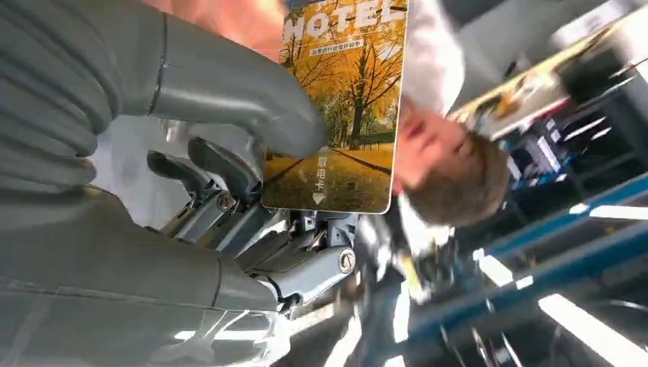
Estimate the distance between the camera and point column 148, row 215.
(1) 7.8ft
(2) 4.3ft
(2) 4.3ft
does the camera sit more than 9ft from point column 118, row 140
(1) Yes
(2) No
(2) No
Is point column 117, row 179 nearer than 2ft to the camera or not?
(1) Yes
(2) No
(2) No
Between point column 117, row 179 and point column 148, row 215, how far is it?
(1) 0.4ft
(2) 0.7ft
(3) 1.4ft
(2) 0.7ft
